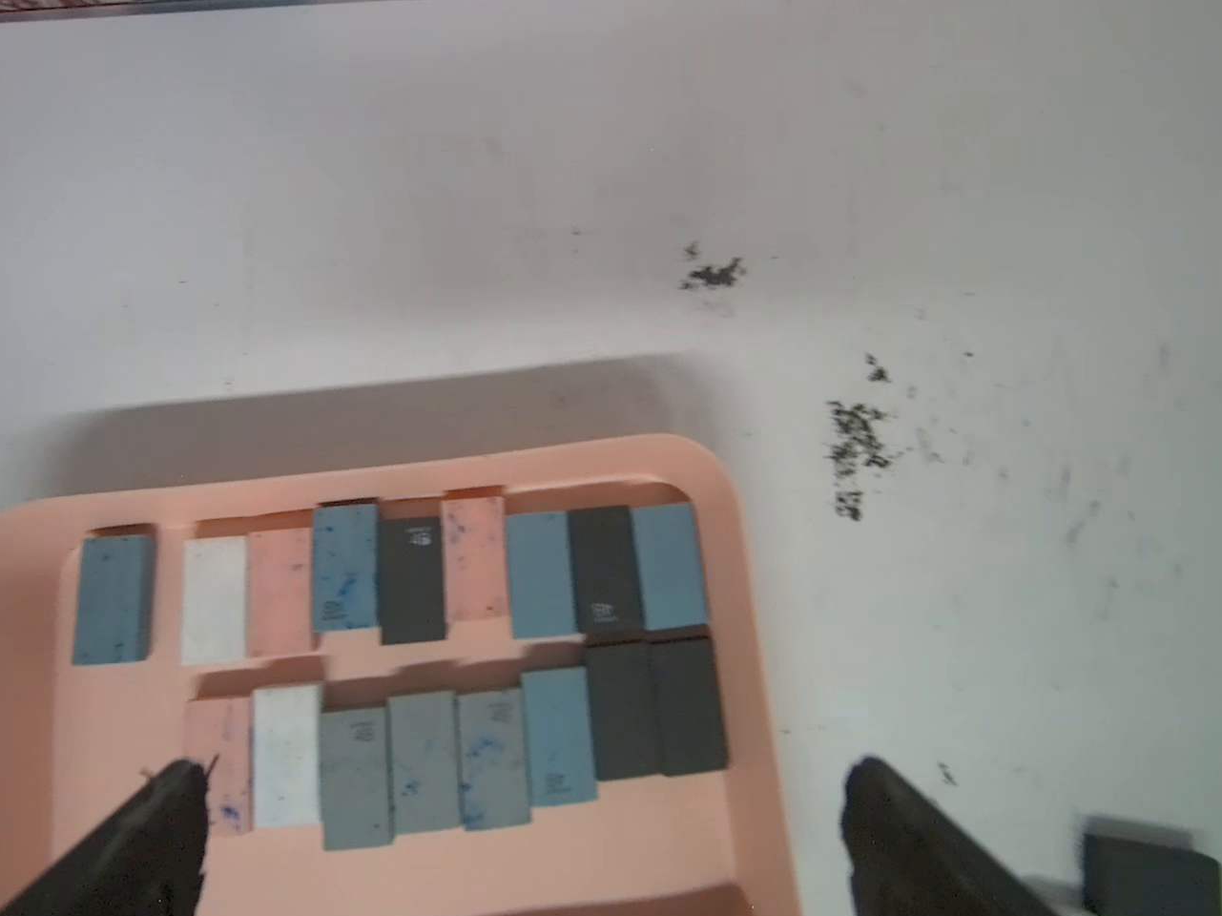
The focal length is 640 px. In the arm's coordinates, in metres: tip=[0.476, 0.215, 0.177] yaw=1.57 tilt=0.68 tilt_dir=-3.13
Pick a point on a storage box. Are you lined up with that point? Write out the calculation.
Storage box: pixel (12, 756)
Spot straight below the gripper: (535, 664)
Offset right in the image ~ -0.183 m
Offset up in the image ~ -0.028 m
Image right, in the arm's axes = (cos(yaw), sin(yaw)) = (cos(1.57), sin(1.57)) = (0.001, 1.000)
Image up, in the arm's axes = (-sin(yaw), cos(yaw)) = (-1.000, 0.001)
Move = offset right * image right + offset up * image up = -0.183 * (0.001, 1.000) + (-0.028) * (-1.000, 0.001) = (0.028, -0.183) m
Goal = tip + move = (0.476, 0.215) + (0.028, -0.183) = (0.504, 0.032) m
Length of the move = sqrt(0.028**2 + (-0.183)**2) = 0.185 m
Lined up (within 0.02 m)? 0.185 >= 0.02, so no
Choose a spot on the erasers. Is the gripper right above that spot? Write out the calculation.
Erasers: pixel (424, 759)
Spot straight below the gripper: (535, 664)
Offset right in the image ~ -0.041 m
Offset up in the image ~ -0.031 m
Image right, in the arm's axes = (cos(yaw), sin(yaw)) = (cos(1.57), sin(1.57)) = (0.001, 1.000)
Image up, in the arm's axes = (-sin(yaw), cos(yaw)) = (-1.000, 0.001)
Move = offset right * image right + offset up * image up = -0.041 * (0.001, 1.000) + (-0.031) * (-1.000, 0.001) = (0.031, -0.041) m
Goal = tip + move = (0.476, 0.215) + (0.031, -0.041) = (0.507, 0.174) m
Length of the move = sqrt(0.031**2 + (-0.041)**2) = 0.051 m
Lined up (within 0.02 m)? 0.051 >= 0.02, so no
